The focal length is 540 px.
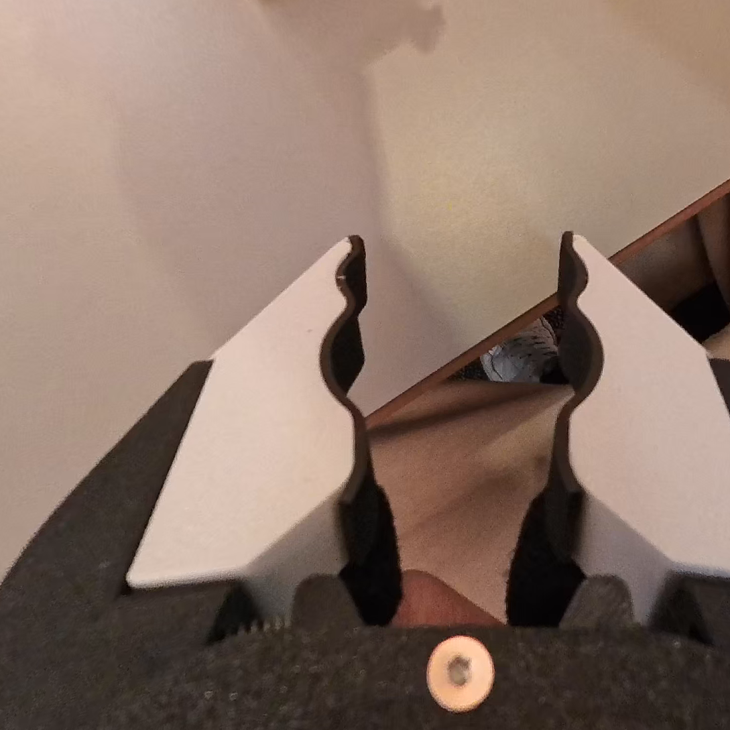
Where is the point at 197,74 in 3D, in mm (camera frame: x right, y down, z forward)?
(-70, -128, 238)

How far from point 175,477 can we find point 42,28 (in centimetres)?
26.9

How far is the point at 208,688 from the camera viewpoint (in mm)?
56

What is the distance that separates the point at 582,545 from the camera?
7.2 cm

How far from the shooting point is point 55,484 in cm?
22.5

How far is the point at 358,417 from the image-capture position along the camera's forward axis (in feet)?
0.283

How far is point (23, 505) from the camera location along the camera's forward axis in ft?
0.742

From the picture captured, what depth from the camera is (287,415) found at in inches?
3.44

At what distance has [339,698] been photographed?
0.054 m

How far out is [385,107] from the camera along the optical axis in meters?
0.217

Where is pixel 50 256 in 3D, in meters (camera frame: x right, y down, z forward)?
(-0.120, -0.046, 0.239)

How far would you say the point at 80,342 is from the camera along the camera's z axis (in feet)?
0.757

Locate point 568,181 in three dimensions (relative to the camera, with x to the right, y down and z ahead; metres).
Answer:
(0.081, -0.074, 0.196)

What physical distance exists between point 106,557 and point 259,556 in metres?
0.018
